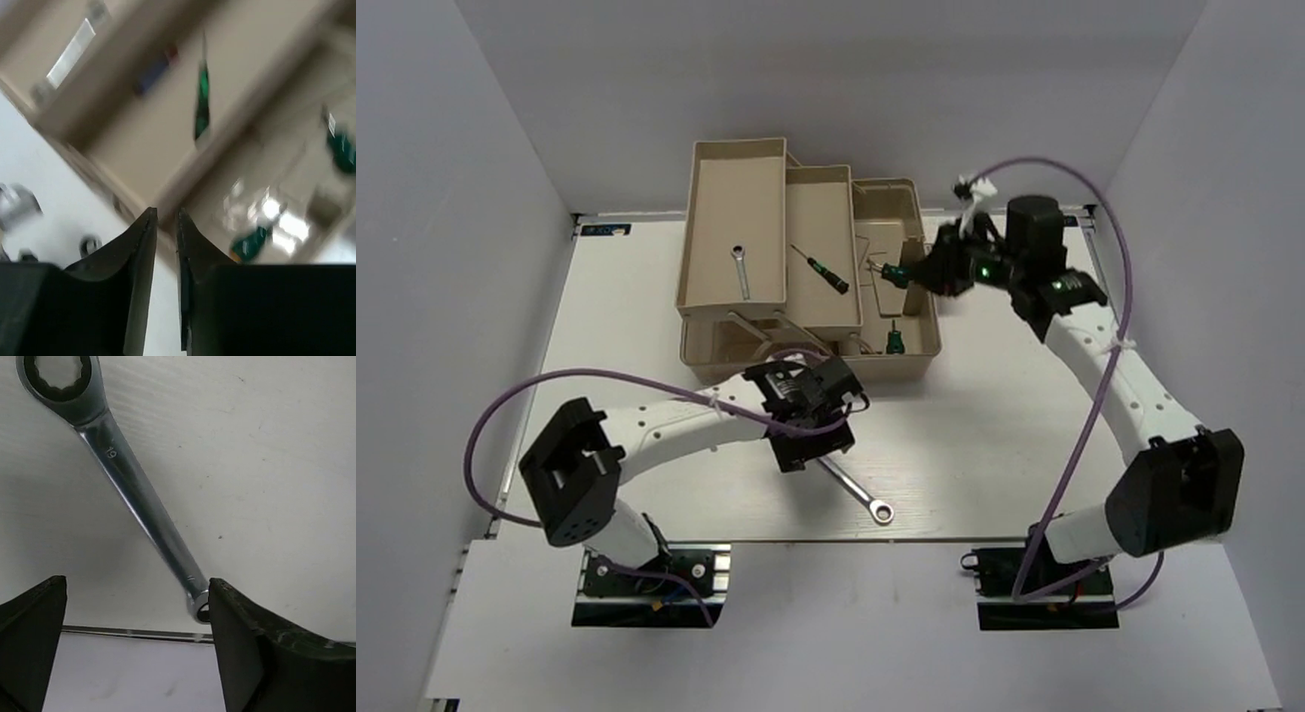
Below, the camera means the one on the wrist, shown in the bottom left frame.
If I'm looking through this camera, how far away is the long wrench at <137, 493>?
a) 11 cm
b) 37 cm
c) 20 cm
c)
